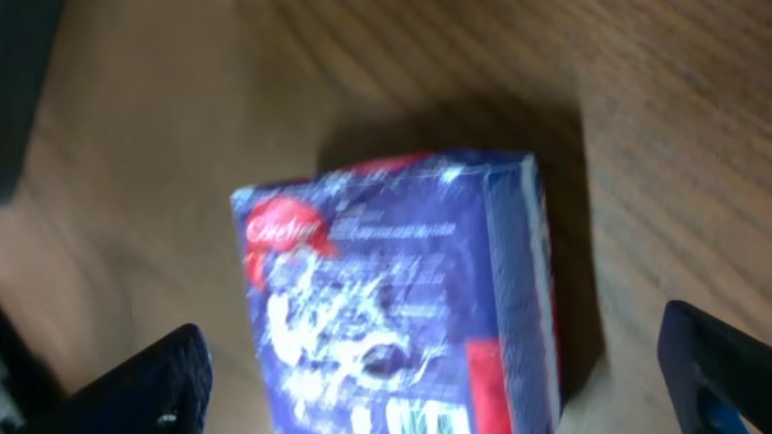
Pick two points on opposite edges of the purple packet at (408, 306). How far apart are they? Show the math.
Real span ≈ 12.7 cm
Edges: (250, 320), (550, 295)
Apparent span = √((550 − 250)² + (320 − 295)²) = 301 px
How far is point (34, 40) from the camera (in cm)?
36.0
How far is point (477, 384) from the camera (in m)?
0.171
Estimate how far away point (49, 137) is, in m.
0.390
